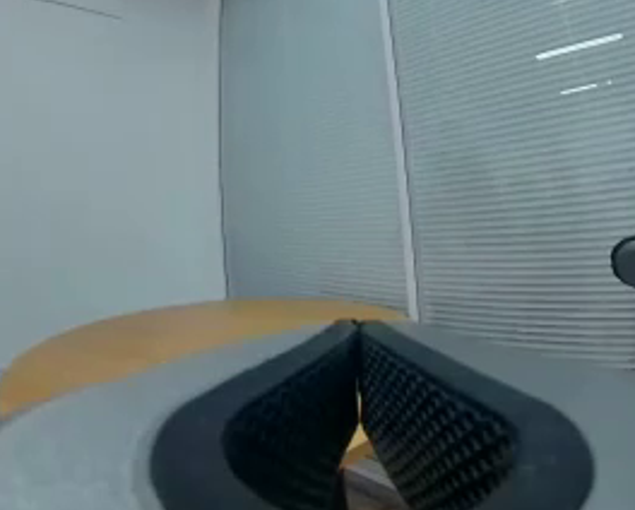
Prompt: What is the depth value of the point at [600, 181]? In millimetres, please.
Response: 745 mm

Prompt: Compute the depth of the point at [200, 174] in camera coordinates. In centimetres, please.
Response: 211.8 cm

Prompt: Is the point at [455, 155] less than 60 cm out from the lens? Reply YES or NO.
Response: NO

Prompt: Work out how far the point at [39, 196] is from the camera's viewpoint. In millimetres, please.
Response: 1556 mm

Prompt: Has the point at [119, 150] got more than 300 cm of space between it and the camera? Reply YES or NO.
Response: NO

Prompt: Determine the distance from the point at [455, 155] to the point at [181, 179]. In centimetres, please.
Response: 160.6 cm

